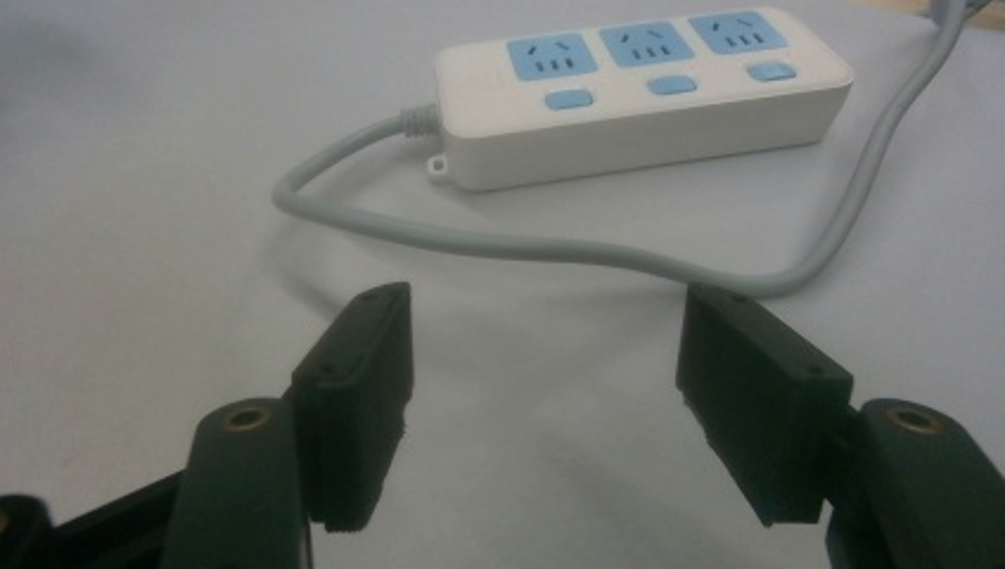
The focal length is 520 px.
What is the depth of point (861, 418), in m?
0.066
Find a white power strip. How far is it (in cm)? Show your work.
Location: (615, 98)
Endpoints: (443, 121), (847, 68)
Apparent span = √((847 - 443)² + (121 - 68)²) = 407 px
True span ≈ 16.4 cm
Depth = focal length · true span / apparent span = 520 · 16.4 / 407 = 21.0 cm
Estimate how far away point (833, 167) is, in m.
0.214
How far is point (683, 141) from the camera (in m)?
0.208
